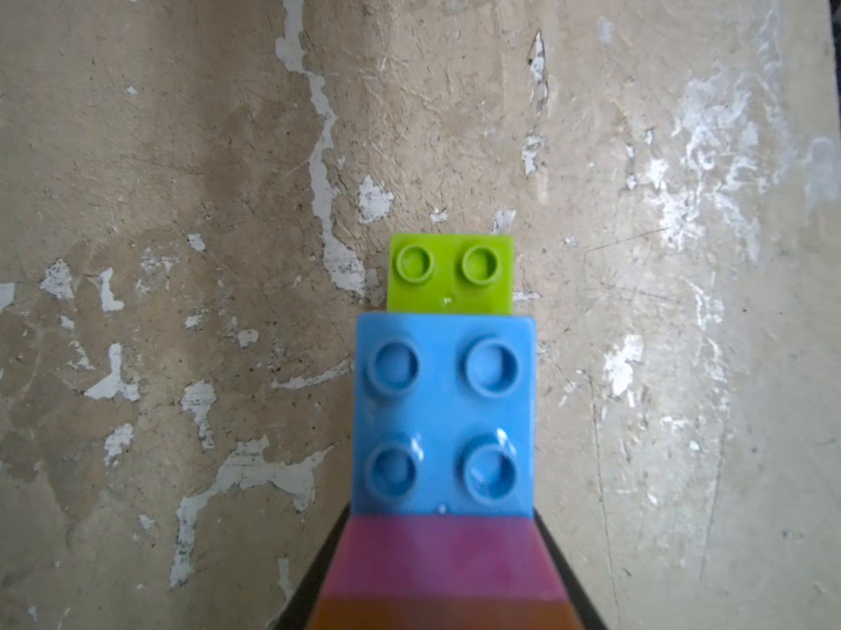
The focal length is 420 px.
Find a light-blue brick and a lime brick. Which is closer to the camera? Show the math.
Light-blue brick: pixel (444, 370), depth ≈ 7.2 cm
Lime brick: pixel (449, 272), depth ≈ 10.3 cm
Comparison: 7.2 < 10.3
Closer to the camera: light-blue brick
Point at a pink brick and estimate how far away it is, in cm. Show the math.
Position in the image: (399, 556)
Edges: (334, 556), (549, 559)
Apparent size = sqrt((549 - 334)^2 + (559 - 556)^2) = 215 px
Real size ≈ 3.1 cm
Distance from the camera = focal length * real size / apparent size = 420 * 3.1 / 215 = 6.1 cm
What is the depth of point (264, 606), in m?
0.143
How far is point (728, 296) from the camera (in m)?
0.133
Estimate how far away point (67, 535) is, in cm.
15.3
